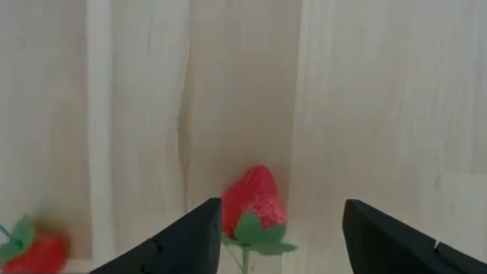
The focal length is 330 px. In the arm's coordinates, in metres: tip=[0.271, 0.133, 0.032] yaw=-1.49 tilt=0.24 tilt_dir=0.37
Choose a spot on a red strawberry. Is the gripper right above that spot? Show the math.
Red strawberry: at (253, 198)
Spot straight below the gripper: (284, 186)
Error right in the picture ≈ -0.012 m
Error up in the picture ≈ -0.002 m
Picture right, in the arm's axes = (cos(yaw), sin(yaw)) = (cos(-1.49), sin(-1.49)) = (0.081, -0.997)
Picture up, in the arm's axes = (-sin(yaw), cos(yaw)) = (0.997, 0.081)
Move = error right × picture right + error up × picture up = -0.012 × (0.081, -0.997) + (-0.002) × (0.997, 0.081) = (-0.003, 0.012) m
Goal = tip + move = (0.271, 0.133) + (-0.003, 0.012) = (0.268, 0.145) m
Distance to move = √((-0.003)² + 0.012²) = 0.012 m
Lined up (within 0.02 m)? 0.012 < 0.02, so yes
